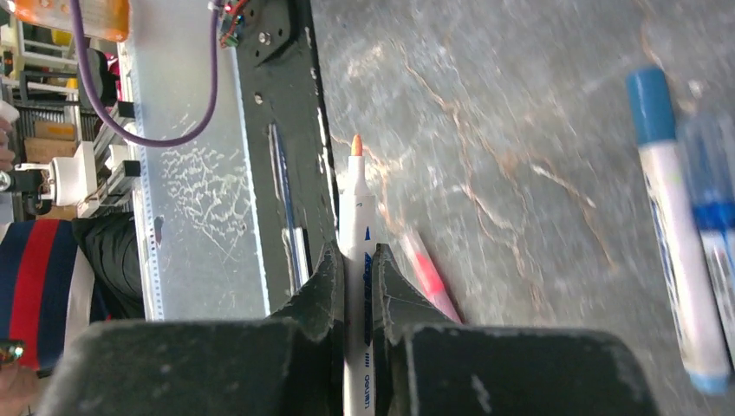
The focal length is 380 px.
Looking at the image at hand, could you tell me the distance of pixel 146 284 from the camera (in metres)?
0.653

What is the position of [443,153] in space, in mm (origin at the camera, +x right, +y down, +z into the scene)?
(46, -33, 221)

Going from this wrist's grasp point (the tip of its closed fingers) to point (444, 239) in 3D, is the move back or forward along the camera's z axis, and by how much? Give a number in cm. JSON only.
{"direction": "forward", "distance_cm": 7.4}

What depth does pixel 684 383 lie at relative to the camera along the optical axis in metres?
0.148

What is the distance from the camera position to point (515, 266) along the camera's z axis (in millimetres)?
193

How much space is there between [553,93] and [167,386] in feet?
0.629

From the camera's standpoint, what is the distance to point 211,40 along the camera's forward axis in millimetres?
410

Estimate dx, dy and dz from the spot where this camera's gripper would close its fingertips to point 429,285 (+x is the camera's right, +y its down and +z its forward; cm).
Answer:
(3.9, 2.8, 7.1)

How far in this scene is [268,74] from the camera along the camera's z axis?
1.129 ft

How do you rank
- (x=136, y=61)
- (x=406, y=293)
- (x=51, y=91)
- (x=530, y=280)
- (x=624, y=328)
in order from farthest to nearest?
(x=51, y=91) → (x=136, y=61) → (x=530, y=280) → (x=624, y=328) → (x=406, y=293)

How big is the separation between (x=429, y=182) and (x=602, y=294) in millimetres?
106

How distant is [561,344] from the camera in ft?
0.109

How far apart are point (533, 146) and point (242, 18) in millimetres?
307

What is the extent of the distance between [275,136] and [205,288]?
9.65 inches

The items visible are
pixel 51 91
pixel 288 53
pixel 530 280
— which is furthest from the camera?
pixel 51 91

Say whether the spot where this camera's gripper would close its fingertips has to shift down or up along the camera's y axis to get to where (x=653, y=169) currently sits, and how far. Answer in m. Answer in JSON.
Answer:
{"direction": "up", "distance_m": 0.032}

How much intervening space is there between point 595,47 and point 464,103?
6.6 cm

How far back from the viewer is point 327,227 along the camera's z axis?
301mm

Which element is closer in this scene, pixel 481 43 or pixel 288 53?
pixel 481 43

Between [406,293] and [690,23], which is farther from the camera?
[690,23]

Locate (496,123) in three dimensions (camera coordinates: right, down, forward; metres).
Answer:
(0.069, -0.045, 0.197)

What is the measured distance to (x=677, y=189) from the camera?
0.141 meters

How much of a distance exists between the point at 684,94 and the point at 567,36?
0.176 feet

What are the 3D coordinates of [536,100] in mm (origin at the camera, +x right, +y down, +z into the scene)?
(83, -53, 181)

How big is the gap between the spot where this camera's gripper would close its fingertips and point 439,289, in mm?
88

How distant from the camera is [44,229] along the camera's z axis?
86.9cm

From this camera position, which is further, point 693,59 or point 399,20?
point 399,20
